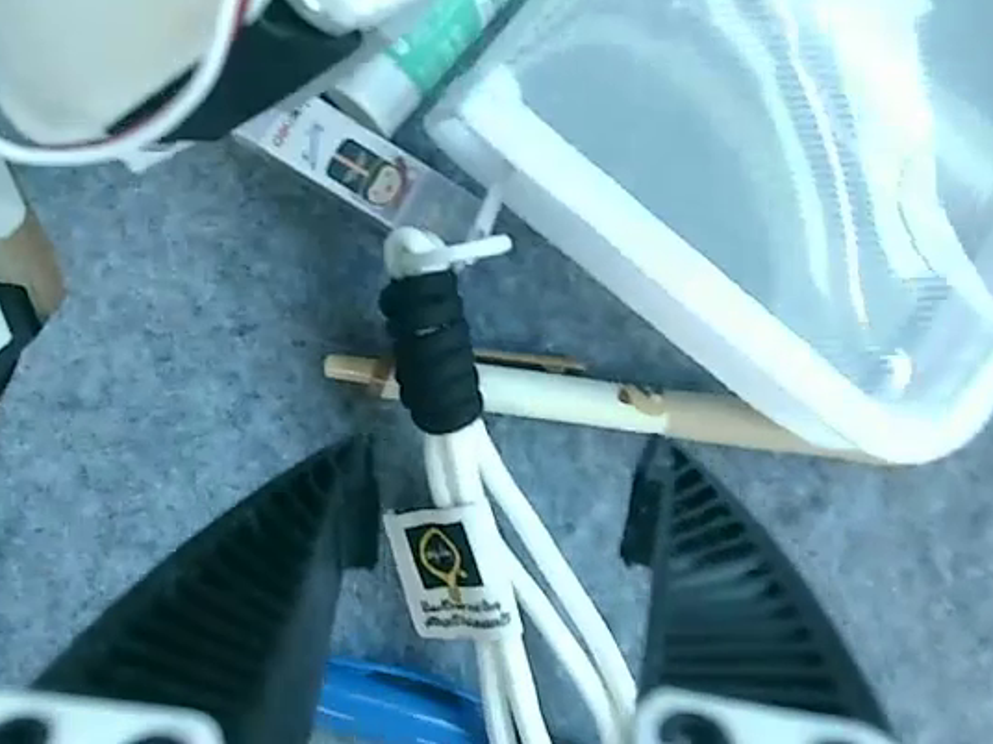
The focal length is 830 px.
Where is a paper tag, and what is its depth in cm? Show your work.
Pixel: (447, 548)
Edge pixels: (439, 510), (465, 637)
Span in the image = √((465 - 439)² + (637 - 510)²) = 130 px
Actual span ≈ 2.8 cm
Depth = focal length · actual span / span in the image = 830 · 2.8 / 130 = 17.9 cm
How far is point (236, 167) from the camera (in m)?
0.19
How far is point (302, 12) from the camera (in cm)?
10.1
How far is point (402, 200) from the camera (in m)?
0.18
